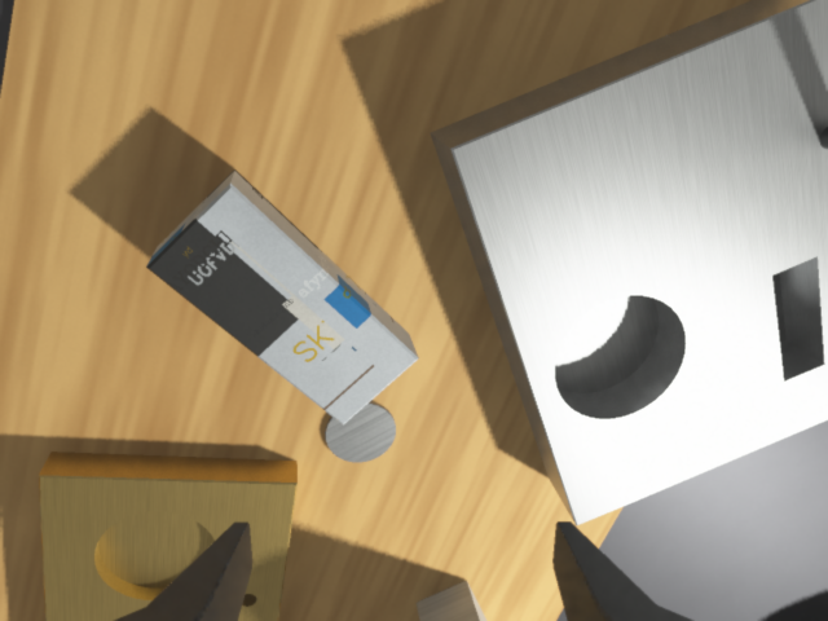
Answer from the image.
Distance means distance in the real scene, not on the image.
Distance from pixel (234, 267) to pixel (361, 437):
8.0 centimeters
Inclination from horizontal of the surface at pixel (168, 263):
0 deg
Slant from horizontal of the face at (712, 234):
0 deg
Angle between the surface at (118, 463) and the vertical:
0 deg
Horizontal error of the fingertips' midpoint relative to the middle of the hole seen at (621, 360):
8.1 centimeters
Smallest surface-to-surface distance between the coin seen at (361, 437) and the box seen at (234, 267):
0.4 centimeters
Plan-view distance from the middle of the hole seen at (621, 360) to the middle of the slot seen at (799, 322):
6.1 centimeters
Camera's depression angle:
64 deg
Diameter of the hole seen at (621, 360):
4.3 centimeters
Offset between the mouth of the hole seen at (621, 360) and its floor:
1.7 centimeters
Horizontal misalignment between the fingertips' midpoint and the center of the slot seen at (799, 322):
14.0 centimeters
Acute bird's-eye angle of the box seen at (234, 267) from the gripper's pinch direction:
48 deg
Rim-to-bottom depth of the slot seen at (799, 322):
1.8 centimeters
